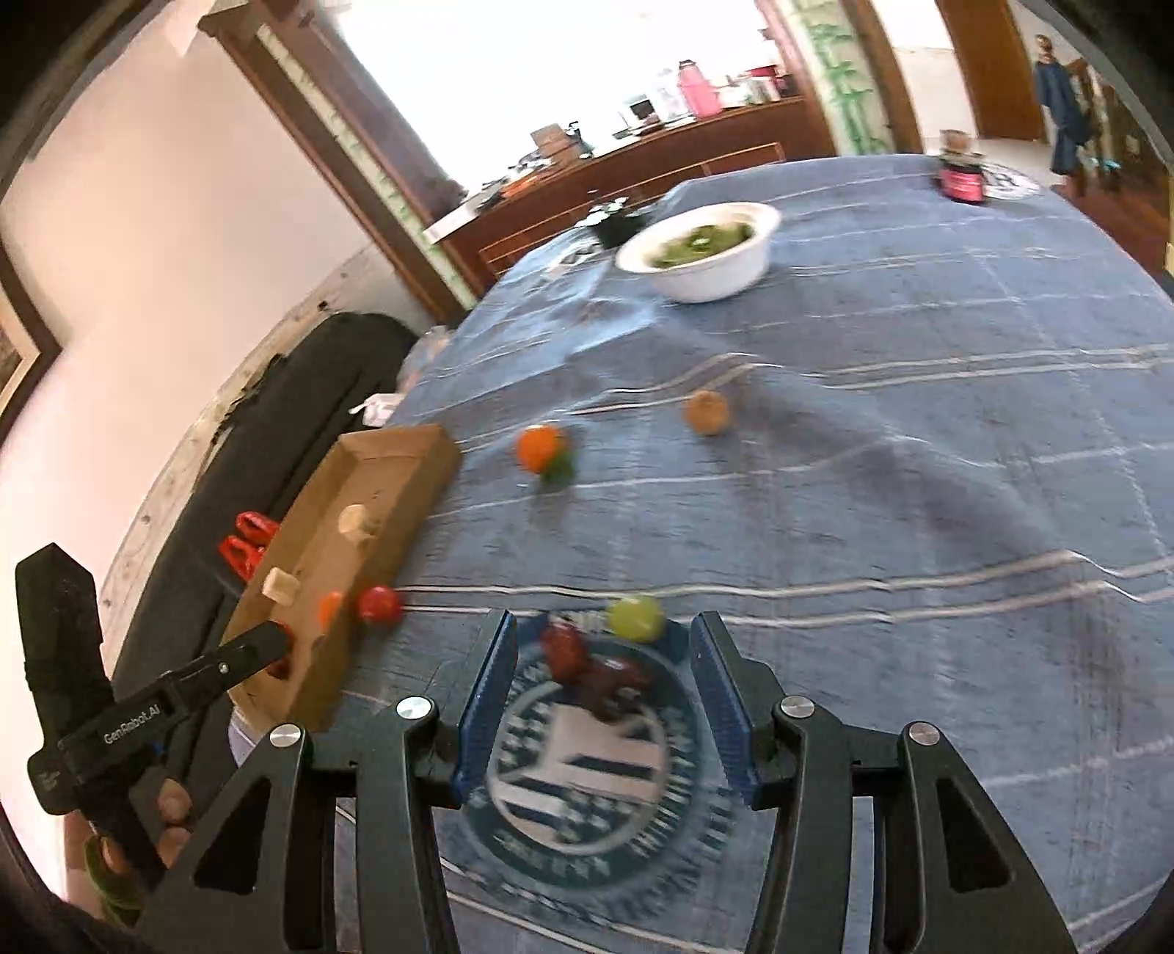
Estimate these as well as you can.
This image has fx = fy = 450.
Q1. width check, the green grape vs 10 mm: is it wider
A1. Yes.

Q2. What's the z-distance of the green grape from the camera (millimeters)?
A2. 196 mm.

